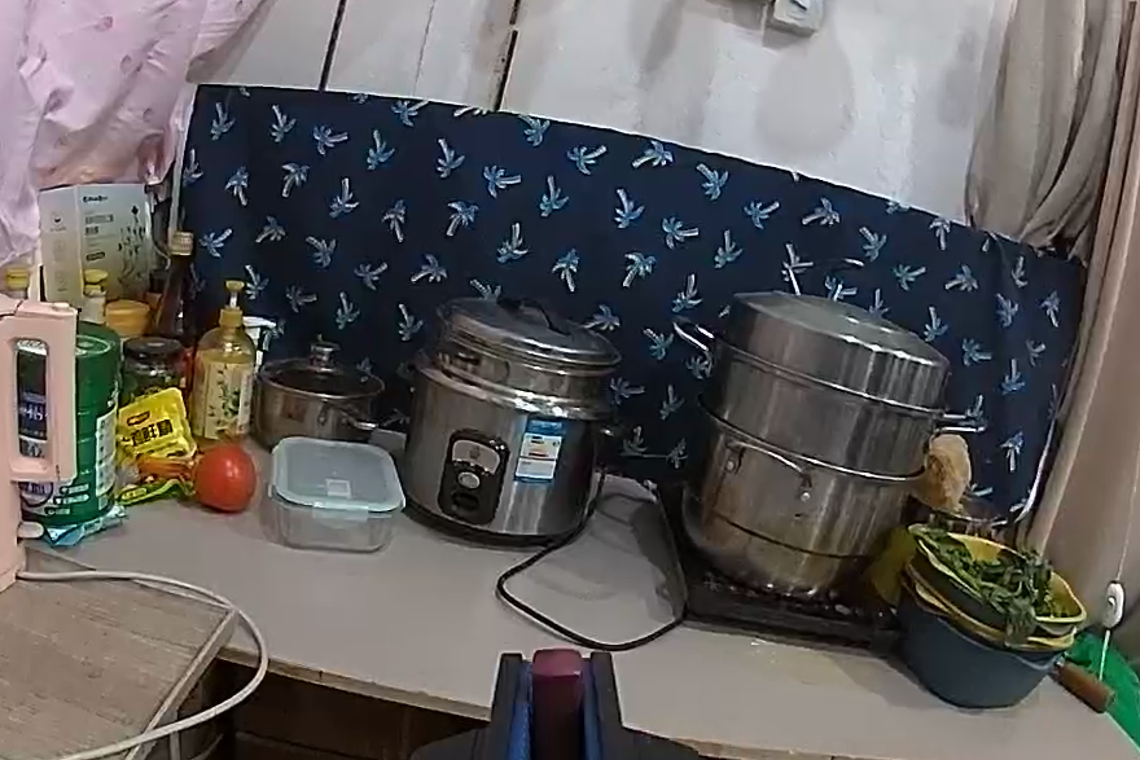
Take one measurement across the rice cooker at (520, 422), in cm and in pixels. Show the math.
Real span ≈ 23.1 cm
Edges: (412, 409), (602, 432)
Apparent span = √((602 - 412)² + (432 - 409)²) = 191 px
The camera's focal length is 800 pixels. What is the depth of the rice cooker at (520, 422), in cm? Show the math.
Distance = focal length × real span / apparent span = 800 × 23.1 / 191 = 96.8 cm
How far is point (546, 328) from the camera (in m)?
0.960
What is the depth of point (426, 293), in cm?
116.4
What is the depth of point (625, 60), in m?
1.137
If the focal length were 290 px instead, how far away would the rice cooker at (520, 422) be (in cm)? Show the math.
Distance = focal length × real span / apparent span = 290 × 23.1 / 191 = 35.1 cm
